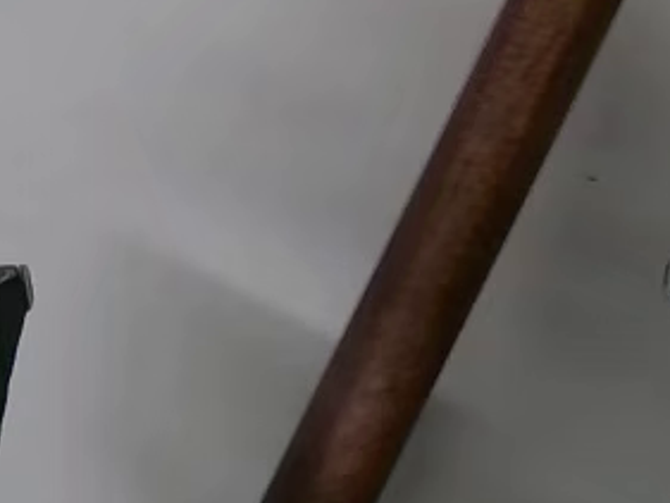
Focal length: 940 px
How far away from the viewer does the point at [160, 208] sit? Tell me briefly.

The camera sees the point at [160, 208] at a depth of 5.8 in.

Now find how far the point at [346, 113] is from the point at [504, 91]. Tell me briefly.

The distance separating the point at [504, 91] and the point at [346, 113] is roughly 2.0 in.

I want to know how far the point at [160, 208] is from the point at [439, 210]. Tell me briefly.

The point at [160, 208] and the point at [439, 210] are 2.5 in apart.

